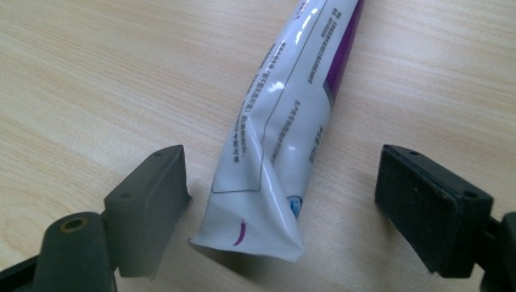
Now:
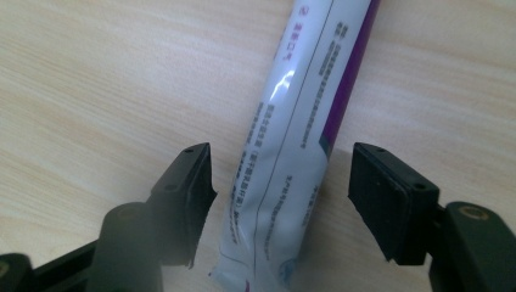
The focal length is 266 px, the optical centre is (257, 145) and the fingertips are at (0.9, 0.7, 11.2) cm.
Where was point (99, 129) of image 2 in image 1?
[101, 93]
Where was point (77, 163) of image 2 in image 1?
[66, 122]
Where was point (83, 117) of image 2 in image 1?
[88, 83]
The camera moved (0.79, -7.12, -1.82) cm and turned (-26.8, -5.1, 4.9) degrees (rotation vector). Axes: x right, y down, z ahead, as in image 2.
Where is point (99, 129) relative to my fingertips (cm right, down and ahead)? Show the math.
Same point in image 1: (101, 93)
Lens distortion: small
With the camera's turn undone = (101, 93) rotated by (26.8, 5.1, -4.9) degrees = (92, -37)
Shift in y = -37 - 129 = -166 px
Pixels from centre = -37 - 145 = -182 px
Depth = (focal length * move down - pixels from centre * move ahead) / shift = (266 * (-7.12) - (-182) * (-1.82)) / (-166) = (-1893.92 - 331.24) / (-166) = -2225.16 / (-166) = 13.4 cm
Right of the camera = (x - centre x) * depth / focal length = (99 - 257) * 13.4 / 266 = -8.0 cm
Down from the camera = (y - centre y) * depth / focal length = (129 - 145) * 13.4 / 266 = -0.8 cm
Offset = (right, down, depth) - fingertips = (-8.0, -0.8, 13.4) - (0.9, 0.7, 11.2) = (-8.9, -1.5, 2.2) cm
Between the fingers? no
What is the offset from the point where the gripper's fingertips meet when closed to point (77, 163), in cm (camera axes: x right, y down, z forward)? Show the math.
Same point in image 1: (66, 122)
Lens distortion: small
With the camera's turn undone = (66, 122) rotated by (26.8, 5.1, -4.9) degrees = (69, 5)
Shift in y = 5 - 163 = -158 px
Pixels from centre = 5 - 145 = -140 px
Depth = (focal length * move down - pixels from centre * move ahead) / shift = (266 * (-7.12) - (-140) * (-1.82)) / (-158) = (-1893.92 - 254.8) / (-158) = -2148.72 / (-158) = 13.6 cm
Right of the camera ≈ -9.4 cm
Down from the camera ≈ 0.9 cm
Offset = (right, down, depth) - fingertips = (-9.4, 0.9, 13.6) - (0.9, 0.7, 11.2) = (-10.3, 0.2, 2.4) cm
Between the fingers? no
